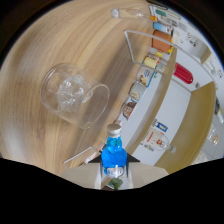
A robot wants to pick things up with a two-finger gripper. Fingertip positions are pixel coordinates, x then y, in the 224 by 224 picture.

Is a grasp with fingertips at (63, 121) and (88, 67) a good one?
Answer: Yes

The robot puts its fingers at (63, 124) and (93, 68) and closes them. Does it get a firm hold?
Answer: Yes

